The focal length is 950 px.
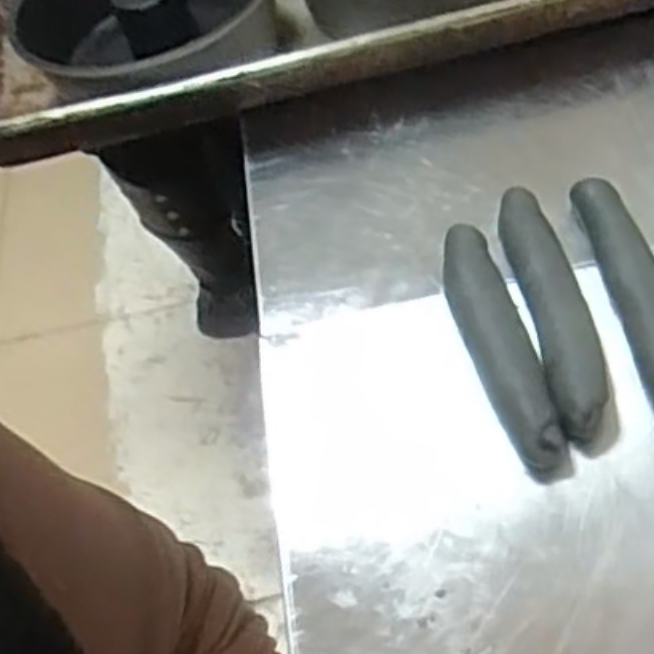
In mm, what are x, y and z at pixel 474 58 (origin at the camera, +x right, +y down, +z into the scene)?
(100, -180, 638)

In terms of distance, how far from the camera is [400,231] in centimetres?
56.0

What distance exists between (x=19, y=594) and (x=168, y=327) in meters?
1.56

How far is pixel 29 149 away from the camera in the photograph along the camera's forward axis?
634mm

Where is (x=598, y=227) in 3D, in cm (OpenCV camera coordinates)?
(14.7, -5.4, 50.0)

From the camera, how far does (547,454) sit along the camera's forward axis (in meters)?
0.43

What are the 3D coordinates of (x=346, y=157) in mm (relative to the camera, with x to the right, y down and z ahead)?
(14, -105, 602)

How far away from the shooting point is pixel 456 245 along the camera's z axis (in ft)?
1.67

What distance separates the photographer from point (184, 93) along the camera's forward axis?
1.981 feet

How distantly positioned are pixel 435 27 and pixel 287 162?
0.411ft

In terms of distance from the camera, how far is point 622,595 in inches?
15.69

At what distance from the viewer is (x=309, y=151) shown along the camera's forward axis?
610 millimetres

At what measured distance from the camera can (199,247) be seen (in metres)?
1.44

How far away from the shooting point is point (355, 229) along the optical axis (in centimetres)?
56.7

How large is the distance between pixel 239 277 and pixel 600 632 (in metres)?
1.13
